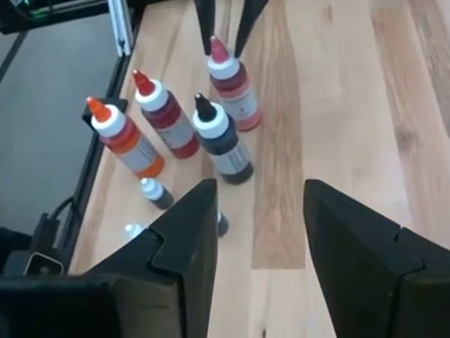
To look directly at the orange bottle at (x=122, y=136), should a person sharing the camera's viewpoint turn left or right?
Options: right | left
left
With x growing to the right, is centre_x minus the orange bottle at (x=122, y=136)'s x less than zero?
Options: yes | no
no
